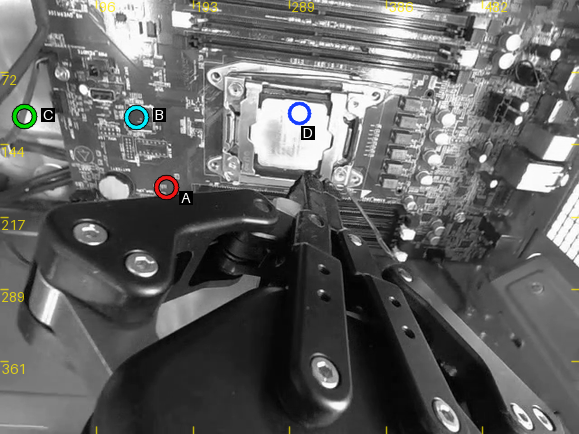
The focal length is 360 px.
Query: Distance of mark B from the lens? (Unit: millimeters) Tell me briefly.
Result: Mark B lies at roughly 218 mm from the camera.
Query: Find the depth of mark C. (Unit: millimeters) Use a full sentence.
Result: The distance from the camera to mark C is 174 mm.
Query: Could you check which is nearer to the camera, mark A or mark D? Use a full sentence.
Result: Measured from the camera, the closer of mark A and mark D is mark D.
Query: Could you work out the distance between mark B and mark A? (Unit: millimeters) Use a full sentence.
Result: distance from mark B to mark A is roughly 50 mm
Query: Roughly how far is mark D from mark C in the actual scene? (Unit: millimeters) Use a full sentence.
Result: Measured in 3D, the distance from mark D to mark C is 141 mm.
